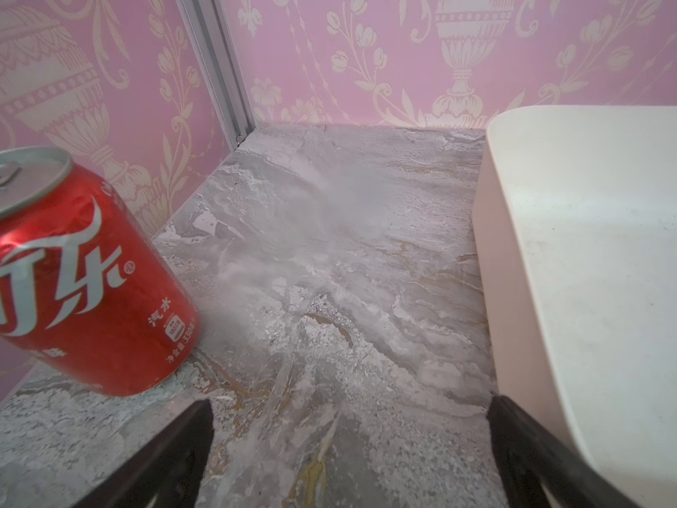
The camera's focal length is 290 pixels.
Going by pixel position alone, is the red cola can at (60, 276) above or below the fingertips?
above
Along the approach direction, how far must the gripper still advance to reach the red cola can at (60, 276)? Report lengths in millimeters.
~28 millimeters
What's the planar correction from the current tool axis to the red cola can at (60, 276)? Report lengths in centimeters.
10.8 centimeters left, then 3.2 centimeters up
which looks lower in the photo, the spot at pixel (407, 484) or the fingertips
the spot at pixel (407, 484)
